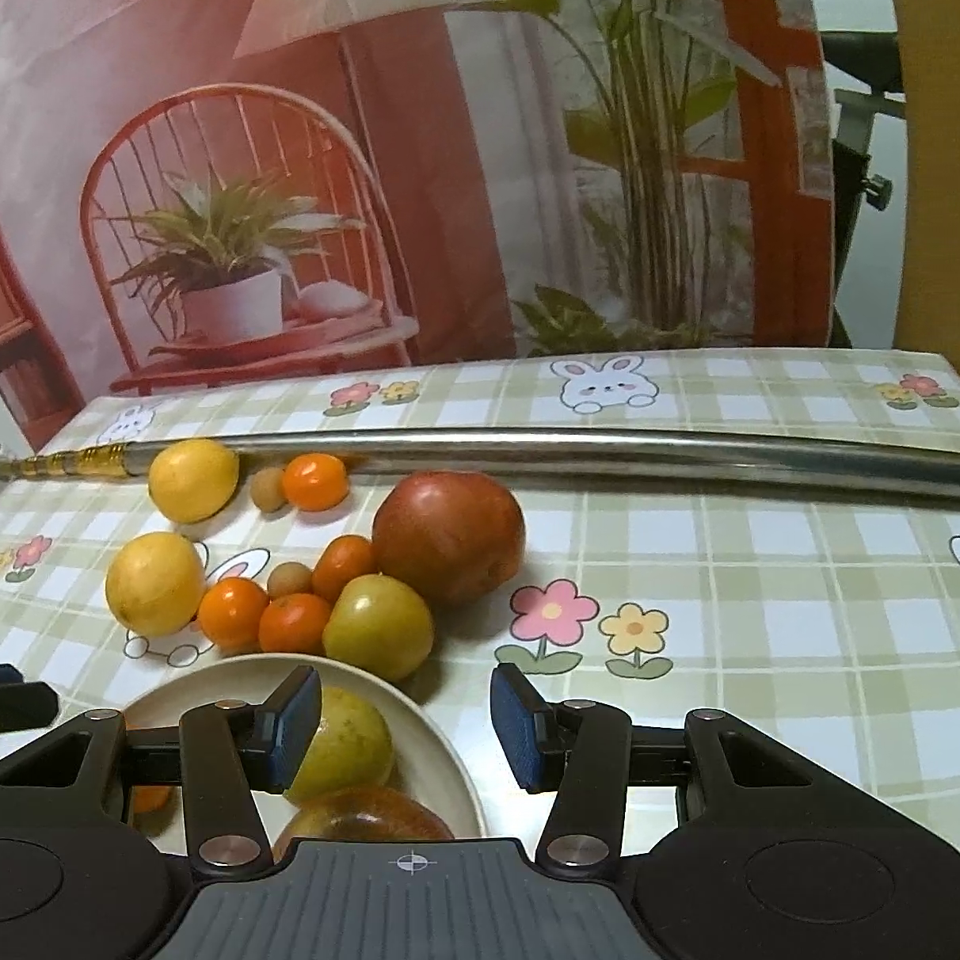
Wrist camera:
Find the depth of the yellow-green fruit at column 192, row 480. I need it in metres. 0.366 metres, roughly.
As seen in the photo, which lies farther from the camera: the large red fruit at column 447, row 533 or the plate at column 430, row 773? The farther one is the large red fruit.
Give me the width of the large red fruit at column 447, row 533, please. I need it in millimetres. It measures about 69 millimetres.
